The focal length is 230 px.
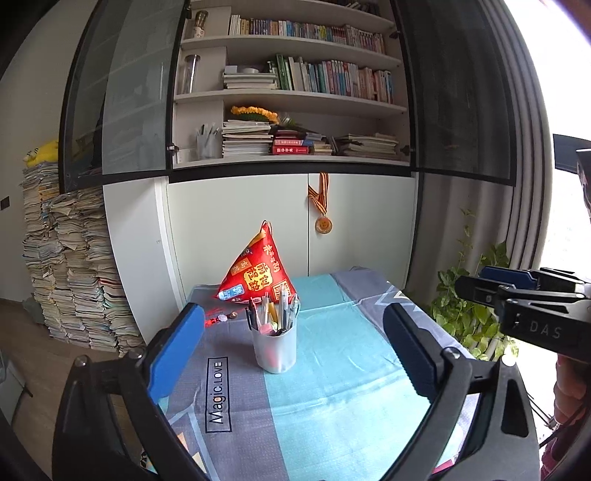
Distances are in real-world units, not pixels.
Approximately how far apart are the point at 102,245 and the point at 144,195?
35.3 cm

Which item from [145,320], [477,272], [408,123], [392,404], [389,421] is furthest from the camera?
[408,123]

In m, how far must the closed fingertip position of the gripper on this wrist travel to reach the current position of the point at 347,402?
0.27

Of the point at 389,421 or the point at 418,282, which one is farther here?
the point at 418,282

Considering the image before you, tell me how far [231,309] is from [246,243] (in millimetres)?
343

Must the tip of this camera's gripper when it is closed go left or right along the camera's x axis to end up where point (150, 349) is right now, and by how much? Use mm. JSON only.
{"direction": "left", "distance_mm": 59}

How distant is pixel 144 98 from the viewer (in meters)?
0.53

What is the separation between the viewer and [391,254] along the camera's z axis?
1.00 meters

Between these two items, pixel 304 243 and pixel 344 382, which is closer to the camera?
pixel 344 382

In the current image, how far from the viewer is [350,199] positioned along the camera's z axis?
0.87 metres

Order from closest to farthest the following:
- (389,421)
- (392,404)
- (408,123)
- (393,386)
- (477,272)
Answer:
(389,421) < (392,404) < (393,386) < (477,272) < (408,123)

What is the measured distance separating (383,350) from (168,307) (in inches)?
30.27

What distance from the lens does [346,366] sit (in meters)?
0.35

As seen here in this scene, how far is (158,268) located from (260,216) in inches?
16.73

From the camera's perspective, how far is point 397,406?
254 millimetres

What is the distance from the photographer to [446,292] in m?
0.64

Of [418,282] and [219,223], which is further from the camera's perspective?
[418,282]

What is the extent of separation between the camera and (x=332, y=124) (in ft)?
3.46

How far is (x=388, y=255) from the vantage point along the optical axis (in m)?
1.00

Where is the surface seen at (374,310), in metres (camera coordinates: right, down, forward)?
(0.188, 0.167, 0.509)

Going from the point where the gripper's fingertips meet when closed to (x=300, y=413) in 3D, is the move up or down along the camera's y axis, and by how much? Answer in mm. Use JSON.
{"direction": "down", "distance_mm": 216}

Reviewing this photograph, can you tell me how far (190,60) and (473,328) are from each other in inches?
58.11

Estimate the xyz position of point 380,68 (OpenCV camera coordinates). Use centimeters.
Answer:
(43.1, -88.8, 85.6)

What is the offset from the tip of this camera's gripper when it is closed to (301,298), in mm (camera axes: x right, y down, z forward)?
(12, 112, 448)

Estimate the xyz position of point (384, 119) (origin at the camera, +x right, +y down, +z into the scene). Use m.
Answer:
(0.468, -0.649, 1.016)

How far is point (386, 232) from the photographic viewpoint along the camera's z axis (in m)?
0.95

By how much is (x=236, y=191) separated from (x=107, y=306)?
85.4cm
